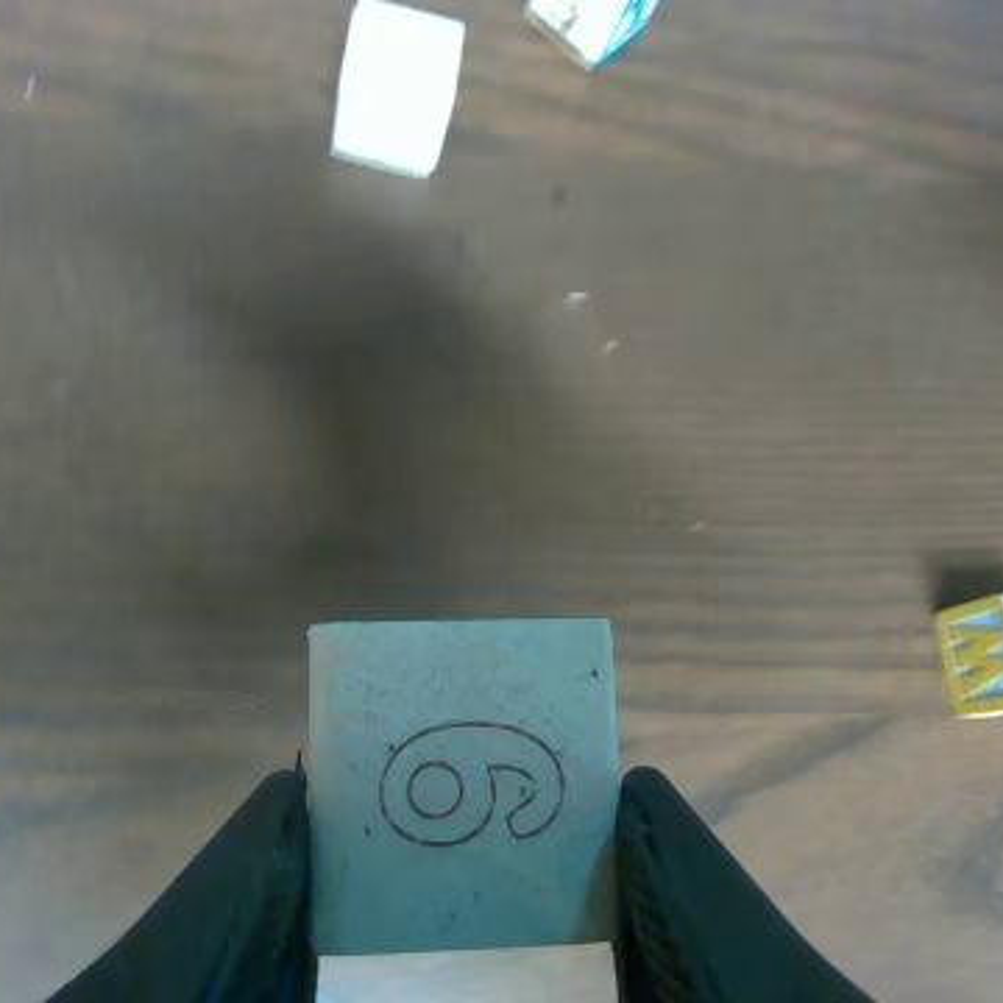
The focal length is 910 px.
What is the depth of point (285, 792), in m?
0.09
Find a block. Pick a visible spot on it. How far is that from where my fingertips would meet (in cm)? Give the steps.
Where the fingertips would meet: pixel (449, 824), depth ≈ 9.5 cm
Block: pixel (461, 767), depth ≈ 8.5 cm
Forward = object depth - fingertip depth = 8.5 - 9.5 = -1.0 cm
Right of the fingertips ≈ 0.1 cm
Down from the fingertips ≈ -0.9 cm
Distance = √(forward² + right² + down²) = √((-1.0)² + 0.1² + (-0.9)²) = 1.3 cm
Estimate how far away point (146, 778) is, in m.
0.20
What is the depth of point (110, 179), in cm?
24.6
